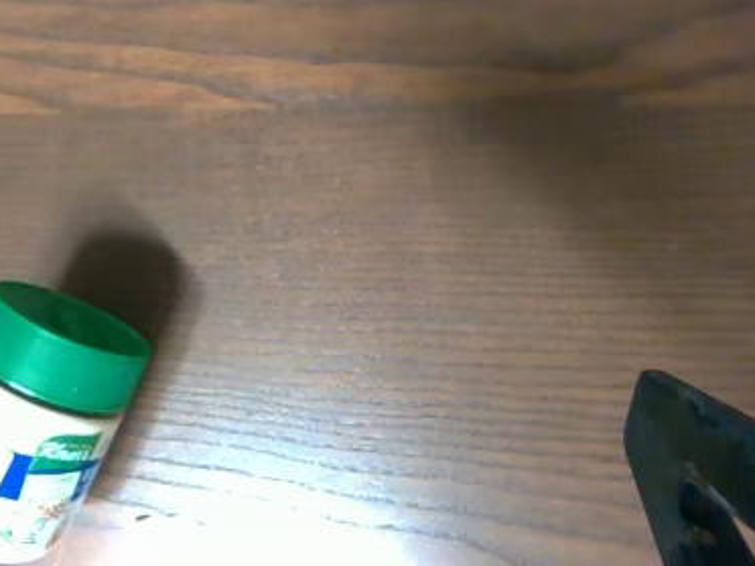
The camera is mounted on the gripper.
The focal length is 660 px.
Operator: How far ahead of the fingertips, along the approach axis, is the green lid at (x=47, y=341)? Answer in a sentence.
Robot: Measured along the approach axis, the fingertips are short of the green lid at (x=47, y=341) by 11.2 centimetres.
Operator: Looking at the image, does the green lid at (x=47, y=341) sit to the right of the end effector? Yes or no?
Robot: no
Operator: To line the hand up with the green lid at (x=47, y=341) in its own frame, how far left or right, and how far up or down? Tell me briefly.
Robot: It's 8.1 centimetres left and 6.7 centimetres down.
